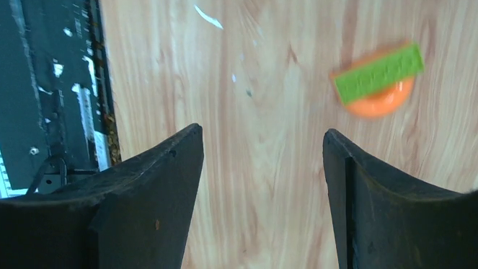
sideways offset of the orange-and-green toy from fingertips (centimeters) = right by 11.4
